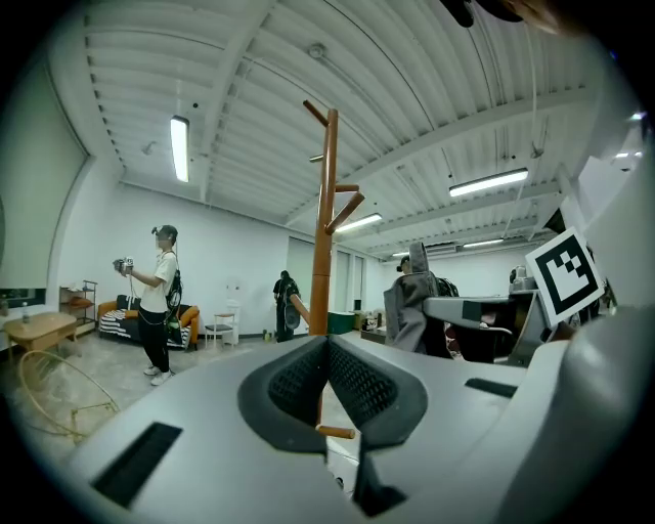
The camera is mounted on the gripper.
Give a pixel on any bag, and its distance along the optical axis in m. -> (411, 308), 0.19 m
